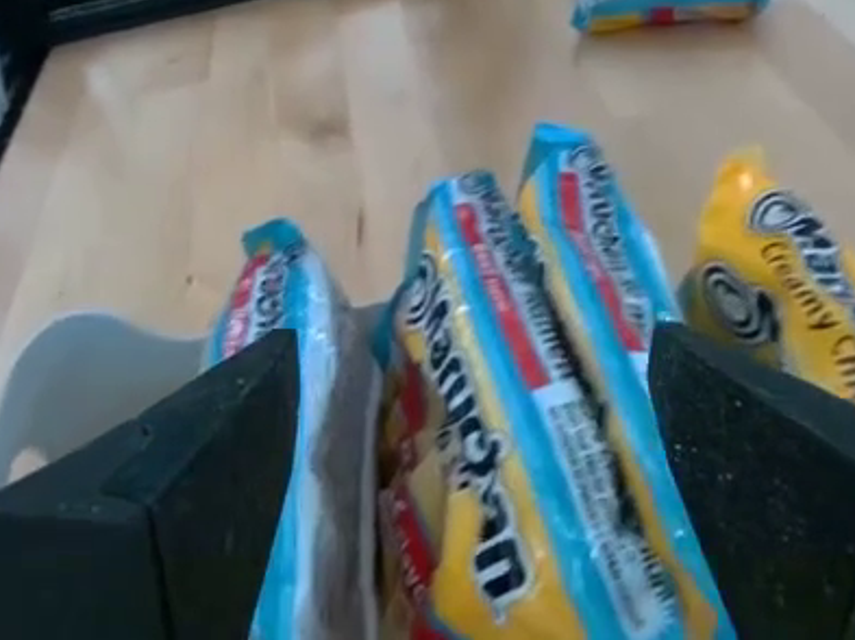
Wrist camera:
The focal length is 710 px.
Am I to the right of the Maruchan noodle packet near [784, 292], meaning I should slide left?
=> no
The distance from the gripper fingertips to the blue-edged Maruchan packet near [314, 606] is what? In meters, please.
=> 0.069 meters
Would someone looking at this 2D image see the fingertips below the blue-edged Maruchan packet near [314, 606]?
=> no
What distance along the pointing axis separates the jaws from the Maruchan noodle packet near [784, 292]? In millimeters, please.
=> 51 millimeters
